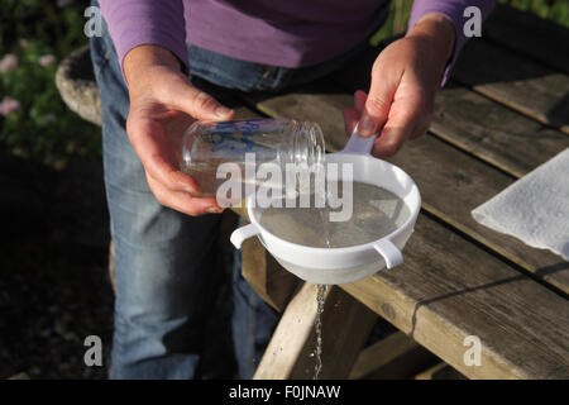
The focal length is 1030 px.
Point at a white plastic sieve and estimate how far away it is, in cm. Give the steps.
Position in the image: (352, 255)
Endpoints: (281, 265), (412, 181)
Size in the image = √((412 − 281)² + (265 − 181)²) = 156 px
True size ≈ 13.1 cm
Distance from the camera = focal length × true size ÷ size in the image = 1030 × 13.1 ÷ 156 = 86.5 cm
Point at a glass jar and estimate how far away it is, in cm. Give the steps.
Position in the image: (248, 148)
Endpoints: (181, 158), (323, 139)
Size in the image = √((323 − 181)² + (158 − 139)²) = 143 px
True size ≈ 13.1 cm
Distance from the camera = focal length × true size ÷ size in the image = 1030 × 13.1 ÷ 143 = 94.4 cm
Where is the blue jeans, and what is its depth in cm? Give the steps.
Position in the image: (172, 238)
Endpoints: (172, 377), (190, 46)
Size in the image = √((190 − 172)² + (377 − 46)²) = 331 px
True size ≈ 38.7 cm
Distance from the camera = focal length × true size ÷ size in the image = 1030 × 38.7 ÷ 331 = 120.4 cm
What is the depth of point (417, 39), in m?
1.020
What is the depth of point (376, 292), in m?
0.942
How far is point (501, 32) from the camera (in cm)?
130.6
